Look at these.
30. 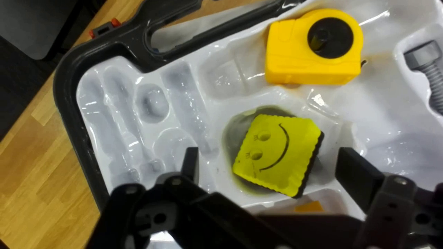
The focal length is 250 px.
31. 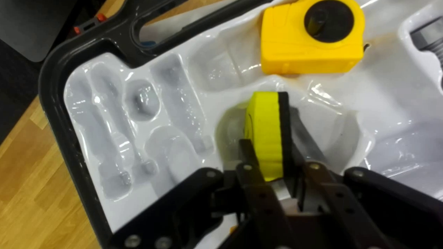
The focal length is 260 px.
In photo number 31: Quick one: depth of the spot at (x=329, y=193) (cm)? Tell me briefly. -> 9.9 centimeters, roughly.
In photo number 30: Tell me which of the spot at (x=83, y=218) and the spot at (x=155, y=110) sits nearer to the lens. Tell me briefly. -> The spot at (x=155, y=110) is closest.
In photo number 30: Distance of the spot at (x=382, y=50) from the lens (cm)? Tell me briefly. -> That's 17.1 centimeters.
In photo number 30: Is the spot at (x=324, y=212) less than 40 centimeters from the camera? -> Yes
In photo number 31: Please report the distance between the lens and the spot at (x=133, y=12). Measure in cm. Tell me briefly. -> Maybe 17.7 centimeters.
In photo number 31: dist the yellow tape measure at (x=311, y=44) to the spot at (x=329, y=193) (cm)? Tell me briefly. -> They're about 9.9 centimeters apart.
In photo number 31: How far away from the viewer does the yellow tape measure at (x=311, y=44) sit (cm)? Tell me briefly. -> The yellow tape measure at (x=311, y=44) sits about 15.9 centimeters away.
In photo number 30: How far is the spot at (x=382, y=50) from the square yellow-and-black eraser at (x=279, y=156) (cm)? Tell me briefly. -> Estimated: 10.0 centimeters.
